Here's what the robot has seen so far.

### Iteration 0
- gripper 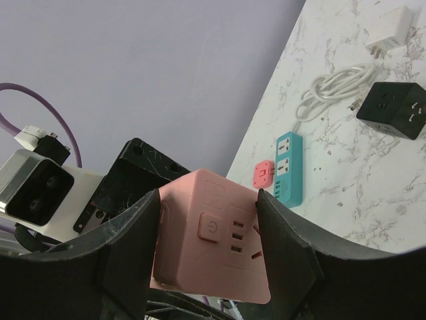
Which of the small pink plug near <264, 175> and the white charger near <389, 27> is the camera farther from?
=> small pink plug
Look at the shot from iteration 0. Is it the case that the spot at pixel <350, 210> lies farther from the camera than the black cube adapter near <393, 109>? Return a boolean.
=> true

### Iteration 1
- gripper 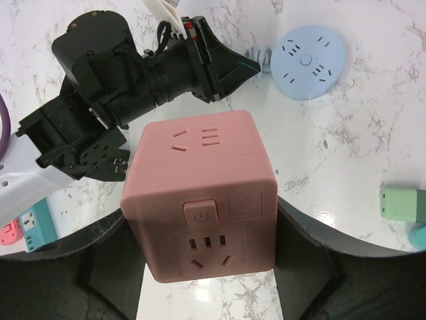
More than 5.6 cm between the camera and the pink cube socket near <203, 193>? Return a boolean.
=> true
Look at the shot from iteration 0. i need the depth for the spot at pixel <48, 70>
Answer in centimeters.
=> 65.1
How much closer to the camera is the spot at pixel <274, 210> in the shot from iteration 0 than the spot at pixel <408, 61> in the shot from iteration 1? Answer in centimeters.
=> 24.2

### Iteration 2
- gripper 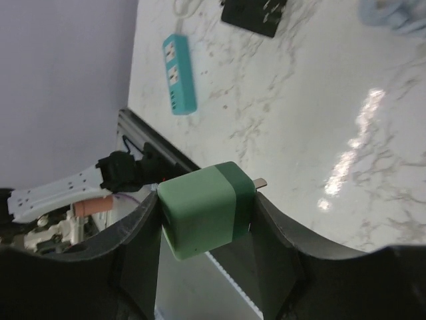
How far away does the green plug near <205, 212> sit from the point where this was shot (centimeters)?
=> 12.3

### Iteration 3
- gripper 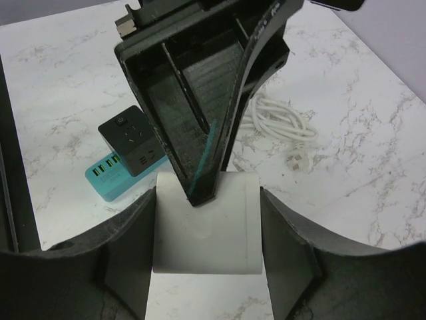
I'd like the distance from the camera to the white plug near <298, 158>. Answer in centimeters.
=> 40.1
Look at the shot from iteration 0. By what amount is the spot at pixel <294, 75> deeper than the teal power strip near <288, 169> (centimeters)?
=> 16.3

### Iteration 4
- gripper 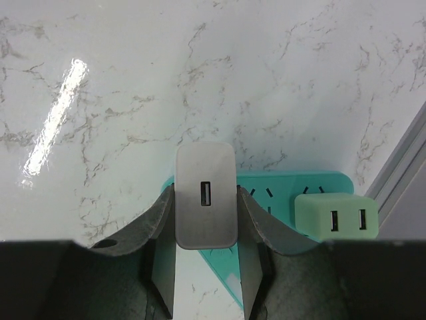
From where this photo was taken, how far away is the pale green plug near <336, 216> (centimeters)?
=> 17.3
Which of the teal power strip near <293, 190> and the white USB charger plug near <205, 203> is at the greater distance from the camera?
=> teal power strip
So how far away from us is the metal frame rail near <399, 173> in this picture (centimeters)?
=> 24.4
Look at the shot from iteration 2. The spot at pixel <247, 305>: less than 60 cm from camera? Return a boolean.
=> true
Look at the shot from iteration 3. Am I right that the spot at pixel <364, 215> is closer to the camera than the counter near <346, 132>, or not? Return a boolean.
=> true
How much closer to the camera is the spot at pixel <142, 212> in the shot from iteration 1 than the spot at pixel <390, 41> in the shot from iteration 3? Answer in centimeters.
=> 42.6
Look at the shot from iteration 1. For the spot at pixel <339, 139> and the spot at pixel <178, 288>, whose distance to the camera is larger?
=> spot at pixel <178, 288>
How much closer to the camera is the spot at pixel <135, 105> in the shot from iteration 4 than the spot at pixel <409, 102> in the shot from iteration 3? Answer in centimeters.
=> 29.3
